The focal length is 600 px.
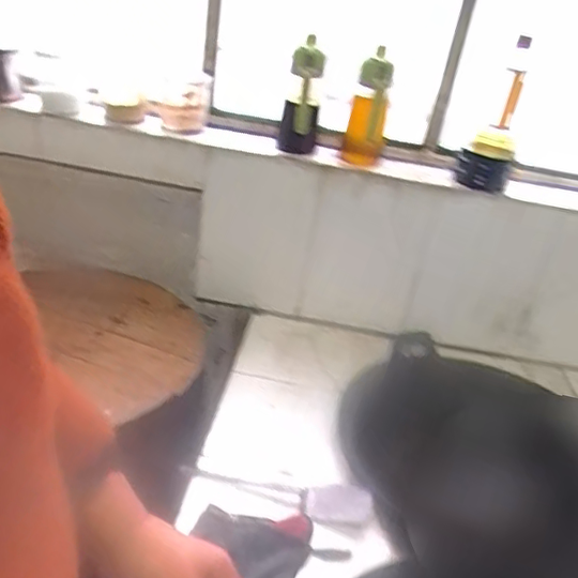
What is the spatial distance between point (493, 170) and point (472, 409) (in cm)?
38.4

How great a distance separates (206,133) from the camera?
1055 millimetres

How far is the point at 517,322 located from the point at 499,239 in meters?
0.171

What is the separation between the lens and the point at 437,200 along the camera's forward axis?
104.3cm

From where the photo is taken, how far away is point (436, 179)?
3.424 ft

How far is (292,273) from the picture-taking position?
112.3 cm

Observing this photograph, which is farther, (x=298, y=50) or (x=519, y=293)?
(x=519, y=293)

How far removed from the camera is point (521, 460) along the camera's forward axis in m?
0.856

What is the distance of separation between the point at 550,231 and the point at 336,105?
0.431 metres

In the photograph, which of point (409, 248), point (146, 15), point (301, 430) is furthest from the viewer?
point (409, 248)

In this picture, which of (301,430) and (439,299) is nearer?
(301,430)

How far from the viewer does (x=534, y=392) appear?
990mm

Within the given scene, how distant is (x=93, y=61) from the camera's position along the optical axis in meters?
1.017

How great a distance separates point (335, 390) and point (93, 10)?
29.32 inches

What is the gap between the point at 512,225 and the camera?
105.4cm

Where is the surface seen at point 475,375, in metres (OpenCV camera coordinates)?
(0.320, 0.148, 1.039)

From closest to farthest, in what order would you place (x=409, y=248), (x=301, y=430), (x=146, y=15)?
1. (x=301, y=430)
2. (x=146, y=15)
3. (x=409, y=248)

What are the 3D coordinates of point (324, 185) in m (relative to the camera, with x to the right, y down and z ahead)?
(0.061, -0.177, 1.037)

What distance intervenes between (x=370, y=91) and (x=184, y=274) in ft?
1.519

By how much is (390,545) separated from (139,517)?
0.377m

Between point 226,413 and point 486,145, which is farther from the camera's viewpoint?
point 486,145

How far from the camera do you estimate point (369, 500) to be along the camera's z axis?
0.769 meters

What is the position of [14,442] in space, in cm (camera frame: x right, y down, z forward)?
(-11.1, 6.2, 24.2)
